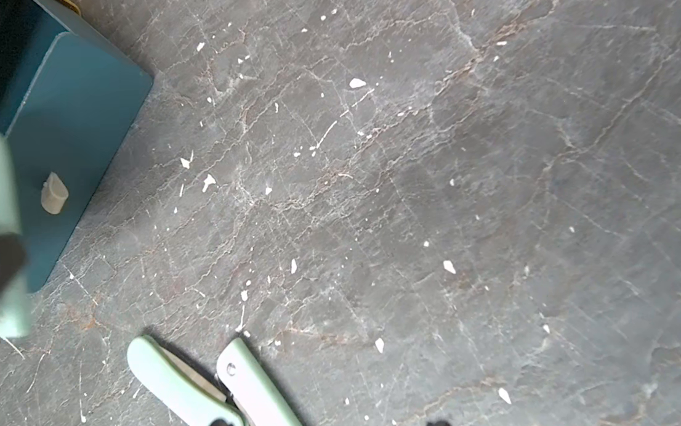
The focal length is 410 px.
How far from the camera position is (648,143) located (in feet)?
0.574

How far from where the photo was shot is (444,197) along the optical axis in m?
0.206

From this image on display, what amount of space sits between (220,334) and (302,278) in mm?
64

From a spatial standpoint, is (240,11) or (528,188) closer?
(528,188)

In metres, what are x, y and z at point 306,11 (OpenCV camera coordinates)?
(-0.022, -0.115, 0.249)

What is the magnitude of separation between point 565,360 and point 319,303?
0.118 metres

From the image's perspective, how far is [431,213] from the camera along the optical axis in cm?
20.7

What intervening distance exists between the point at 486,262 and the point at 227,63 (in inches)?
7.75

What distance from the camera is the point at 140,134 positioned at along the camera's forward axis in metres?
0.295

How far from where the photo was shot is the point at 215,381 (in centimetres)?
24.7

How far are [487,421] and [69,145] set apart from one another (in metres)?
0.286

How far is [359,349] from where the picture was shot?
0.704 feet

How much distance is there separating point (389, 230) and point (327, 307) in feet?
0.167

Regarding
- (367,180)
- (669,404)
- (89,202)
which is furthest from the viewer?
(89,202)

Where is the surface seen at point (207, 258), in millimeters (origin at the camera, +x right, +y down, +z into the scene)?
(-84, 26, 259)

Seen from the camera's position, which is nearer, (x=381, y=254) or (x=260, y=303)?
(x=381, y=254)

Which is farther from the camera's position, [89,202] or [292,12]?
[89,202]

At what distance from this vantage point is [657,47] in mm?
177

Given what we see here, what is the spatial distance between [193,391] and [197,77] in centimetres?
18.7

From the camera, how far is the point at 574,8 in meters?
0.191

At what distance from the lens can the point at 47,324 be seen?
31.2 cm

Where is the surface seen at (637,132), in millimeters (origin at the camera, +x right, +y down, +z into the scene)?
(126, -32, 177)

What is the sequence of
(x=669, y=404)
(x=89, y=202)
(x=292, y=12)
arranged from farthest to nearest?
1. (x=89, y=202)
2. (x=292, y=12)
3. (x=669, y=404)
